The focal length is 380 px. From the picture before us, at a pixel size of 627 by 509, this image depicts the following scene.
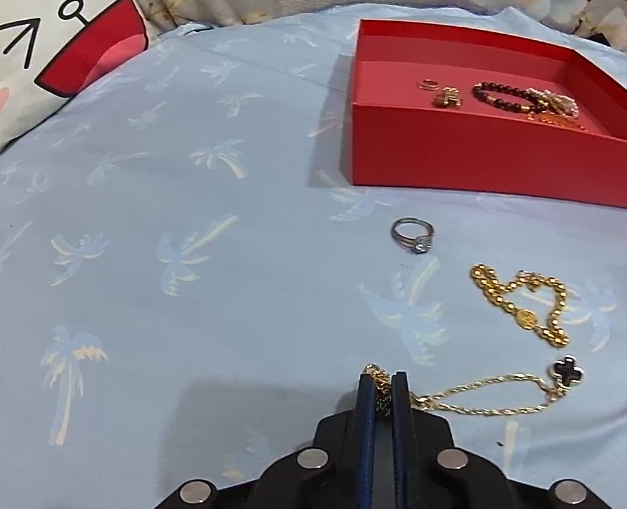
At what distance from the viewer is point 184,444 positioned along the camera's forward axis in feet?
0.379

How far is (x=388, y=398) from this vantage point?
4.64 inches

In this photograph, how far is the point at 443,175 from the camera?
196 mm

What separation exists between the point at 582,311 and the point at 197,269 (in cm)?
17.7

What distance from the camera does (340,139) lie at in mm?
248

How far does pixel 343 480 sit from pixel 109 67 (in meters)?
0.530

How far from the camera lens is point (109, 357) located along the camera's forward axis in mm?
142

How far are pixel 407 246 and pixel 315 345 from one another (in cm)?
6.6

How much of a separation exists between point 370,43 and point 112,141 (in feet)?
0.870

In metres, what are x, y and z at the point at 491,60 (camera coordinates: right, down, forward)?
(0.182, -0.216, 0.343)

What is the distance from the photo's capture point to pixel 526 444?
0.103 meters

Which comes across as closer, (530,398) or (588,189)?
(530,398)

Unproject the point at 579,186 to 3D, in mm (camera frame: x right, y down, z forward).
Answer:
(155, -44, 185)

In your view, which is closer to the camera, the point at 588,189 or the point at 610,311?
the point at 610,311

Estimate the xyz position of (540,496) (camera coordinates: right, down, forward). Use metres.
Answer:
(0.043, 0.048, 0.054)

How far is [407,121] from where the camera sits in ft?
0.576

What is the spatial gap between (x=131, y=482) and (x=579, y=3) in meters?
0.743

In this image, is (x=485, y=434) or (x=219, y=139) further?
(x=219, y=139)

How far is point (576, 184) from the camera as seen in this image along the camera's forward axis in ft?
0.602

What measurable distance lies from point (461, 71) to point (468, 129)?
0.229m

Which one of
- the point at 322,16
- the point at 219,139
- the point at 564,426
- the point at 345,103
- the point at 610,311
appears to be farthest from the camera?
the point at 322,16

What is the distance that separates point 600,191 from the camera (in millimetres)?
184

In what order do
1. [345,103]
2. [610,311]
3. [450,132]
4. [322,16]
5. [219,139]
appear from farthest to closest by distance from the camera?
[322,16]
[345,103]
[219,139]
[450,132]
[610,311]
